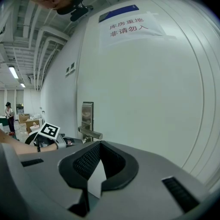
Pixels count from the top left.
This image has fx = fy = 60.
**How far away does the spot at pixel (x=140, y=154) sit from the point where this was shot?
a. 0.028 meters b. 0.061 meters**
b

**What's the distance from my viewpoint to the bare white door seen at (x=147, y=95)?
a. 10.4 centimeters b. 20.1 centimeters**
b

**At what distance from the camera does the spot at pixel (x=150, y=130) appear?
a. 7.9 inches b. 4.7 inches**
a

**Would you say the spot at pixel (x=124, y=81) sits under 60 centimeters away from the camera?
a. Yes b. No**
a

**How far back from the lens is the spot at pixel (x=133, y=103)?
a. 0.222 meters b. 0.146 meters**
a

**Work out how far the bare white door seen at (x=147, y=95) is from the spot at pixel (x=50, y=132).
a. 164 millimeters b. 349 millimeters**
b

